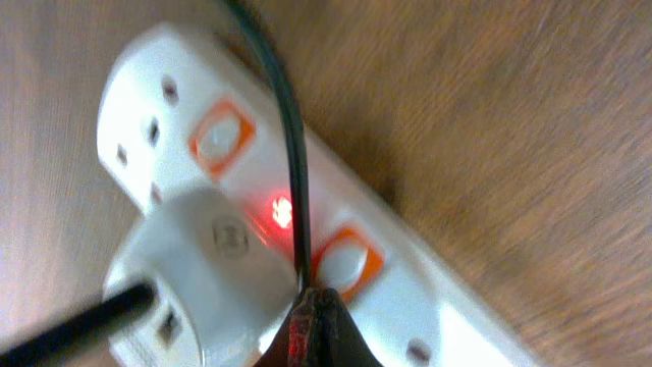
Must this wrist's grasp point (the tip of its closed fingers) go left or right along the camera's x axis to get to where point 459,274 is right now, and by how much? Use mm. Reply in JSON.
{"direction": "right", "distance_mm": 43}

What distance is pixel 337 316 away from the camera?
7.3 cm

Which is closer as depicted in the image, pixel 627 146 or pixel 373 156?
pixel 627 146

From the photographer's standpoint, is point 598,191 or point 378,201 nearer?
point 598,191

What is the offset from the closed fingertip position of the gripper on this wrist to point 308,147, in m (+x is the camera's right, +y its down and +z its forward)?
(-0.004, -0.045, 0.005)

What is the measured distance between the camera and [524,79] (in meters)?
0.08

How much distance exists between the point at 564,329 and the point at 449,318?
3.7 cm

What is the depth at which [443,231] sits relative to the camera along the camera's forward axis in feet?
0.34

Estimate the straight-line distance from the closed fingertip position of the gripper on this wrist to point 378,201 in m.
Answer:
0.04

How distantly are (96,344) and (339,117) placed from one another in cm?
8.6

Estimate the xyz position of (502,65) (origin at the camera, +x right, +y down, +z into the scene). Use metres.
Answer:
(0.046, -0.030, 0.084)

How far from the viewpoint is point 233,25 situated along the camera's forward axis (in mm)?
119

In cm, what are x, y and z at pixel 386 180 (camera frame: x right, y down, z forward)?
(2.0, -0.1, 10.6)

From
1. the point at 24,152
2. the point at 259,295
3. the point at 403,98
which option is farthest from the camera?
the point at 24,152

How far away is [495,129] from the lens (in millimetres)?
88

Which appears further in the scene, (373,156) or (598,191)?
(373,156)

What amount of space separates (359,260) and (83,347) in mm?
65

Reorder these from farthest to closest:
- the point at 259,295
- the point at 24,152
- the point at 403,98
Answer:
the point at 24,152 > the point at 403,98 > the point at 259,295

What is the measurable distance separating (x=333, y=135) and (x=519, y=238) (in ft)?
0.21

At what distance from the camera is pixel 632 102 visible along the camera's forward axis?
7.5cm

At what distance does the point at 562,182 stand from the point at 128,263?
111 mm

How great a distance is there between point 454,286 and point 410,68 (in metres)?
0.06

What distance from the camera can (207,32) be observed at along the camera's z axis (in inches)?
4.78

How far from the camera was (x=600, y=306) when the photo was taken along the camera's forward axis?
0.288 feet

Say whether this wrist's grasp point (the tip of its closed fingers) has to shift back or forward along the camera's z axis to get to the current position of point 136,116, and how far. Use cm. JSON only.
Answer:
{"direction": "forward", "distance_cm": 2.0}

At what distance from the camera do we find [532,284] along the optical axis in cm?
9.4

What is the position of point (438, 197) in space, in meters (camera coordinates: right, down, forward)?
(0.035, 0.004, 0.100)
